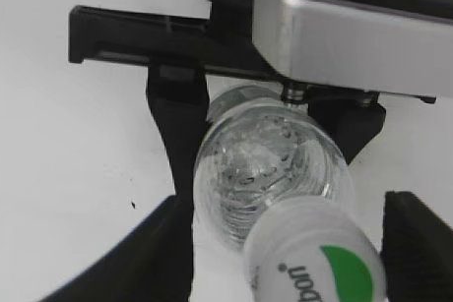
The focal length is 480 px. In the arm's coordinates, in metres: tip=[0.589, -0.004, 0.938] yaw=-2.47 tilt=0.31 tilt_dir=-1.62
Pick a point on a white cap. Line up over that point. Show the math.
White cap: at (317, 289)
Spot straight below the gripper: (290, 230)
Gap right in the image ≈ 0.002 m
Gap up in the image ≈ -0.007 m
Image right, in the arm's axes = (cos(yaw), sin(yaw)) = (cos(-2.47), sin(-2.47)) = (-0.783, -0.622)
Image up, in the arm's axes = (-sin(yaw), cos(yaw)) = (0.622, -0.783)
Move = gap right × image right + gap up × image up = 0.002 × (-0.783, -0.622) + (-0.007) × (0.622, -0.783) = (-0.006, 0.004) m
Target = tip + move = (0.589, -0.004) + (-0.006, 0.004) = (0.583, 0.000) m
Length of the move = √((-0.006)² + 0.004²) = 0.007 m
Lined up before moving (within 0.02 m)? 0.007 < 0.02, so yes
